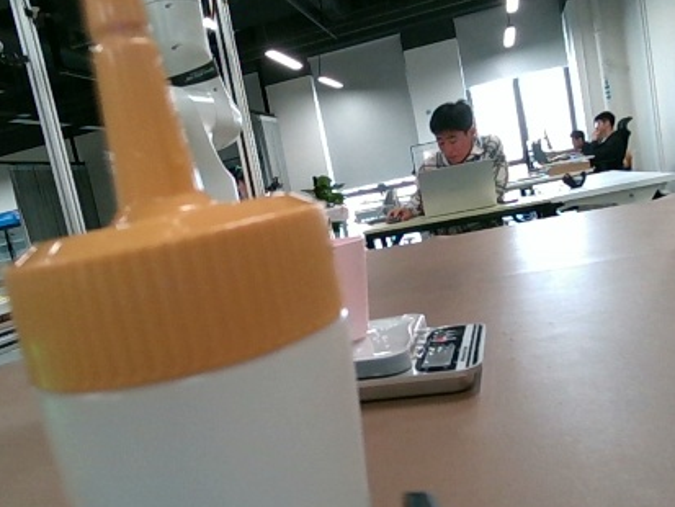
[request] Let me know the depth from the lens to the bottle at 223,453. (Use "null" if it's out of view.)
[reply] Estimated at 9.0 cm.
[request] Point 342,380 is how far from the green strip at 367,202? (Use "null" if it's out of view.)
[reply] null
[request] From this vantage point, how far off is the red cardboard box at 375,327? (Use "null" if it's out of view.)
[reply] null
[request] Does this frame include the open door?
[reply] no
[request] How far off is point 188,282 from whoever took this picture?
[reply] It's about 8.0 cm away.
